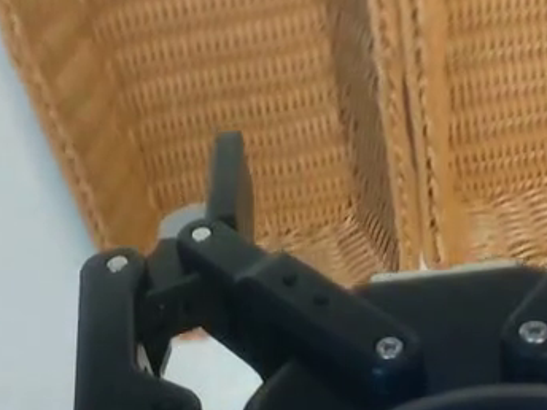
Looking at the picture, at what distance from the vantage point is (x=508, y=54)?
585 millimetres

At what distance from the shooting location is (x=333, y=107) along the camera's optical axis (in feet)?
1.983

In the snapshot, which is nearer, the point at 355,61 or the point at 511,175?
the point at 355,61

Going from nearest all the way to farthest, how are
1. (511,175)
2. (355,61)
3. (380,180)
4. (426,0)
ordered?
(426,0) < (355,61) < (380,180) < (511,175)

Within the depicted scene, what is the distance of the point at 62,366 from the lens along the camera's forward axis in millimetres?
762

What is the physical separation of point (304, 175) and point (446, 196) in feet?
0.316

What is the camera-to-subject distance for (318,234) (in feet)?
2.200

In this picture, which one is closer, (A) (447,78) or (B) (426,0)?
(B) (426,0)

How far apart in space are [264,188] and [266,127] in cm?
4.9

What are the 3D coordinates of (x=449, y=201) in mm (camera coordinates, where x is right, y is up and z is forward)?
(110, 3, 605)

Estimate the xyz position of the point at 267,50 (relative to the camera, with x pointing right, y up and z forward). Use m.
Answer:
(-0.003, 0.091, 0.577)

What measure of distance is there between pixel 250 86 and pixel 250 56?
20 millimetres

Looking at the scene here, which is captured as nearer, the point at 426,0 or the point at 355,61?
the point at 426,0

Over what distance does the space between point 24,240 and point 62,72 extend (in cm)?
17.8

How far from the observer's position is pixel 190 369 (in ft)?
2.538

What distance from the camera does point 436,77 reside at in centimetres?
54.9

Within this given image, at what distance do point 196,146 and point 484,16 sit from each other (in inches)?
7.59

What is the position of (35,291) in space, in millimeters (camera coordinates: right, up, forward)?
(-173, -63, 708)

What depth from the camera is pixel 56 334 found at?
0.739 metres

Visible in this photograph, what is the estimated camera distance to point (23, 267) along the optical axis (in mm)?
692

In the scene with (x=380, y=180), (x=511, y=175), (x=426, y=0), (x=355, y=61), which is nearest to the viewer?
(x=426, y=0)

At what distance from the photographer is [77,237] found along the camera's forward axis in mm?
676

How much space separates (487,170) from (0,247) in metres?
0.337
